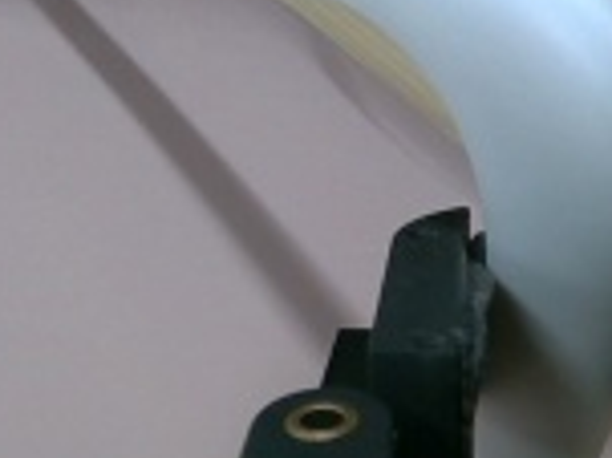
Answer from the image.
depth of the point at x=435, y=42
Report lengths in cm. Maybe 8.4 cm.
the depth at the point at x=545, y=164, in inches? It's roughly 3.1 in from the lens.
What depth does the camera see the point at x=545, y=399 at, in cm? 9.0 cm or so.
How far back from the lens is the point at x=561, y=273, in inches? Looks like 3.2 in.
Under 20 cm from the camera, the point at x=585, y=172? Yes.
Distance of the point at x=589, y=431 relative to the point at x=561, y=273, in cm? They're about 2.1 cm apart.
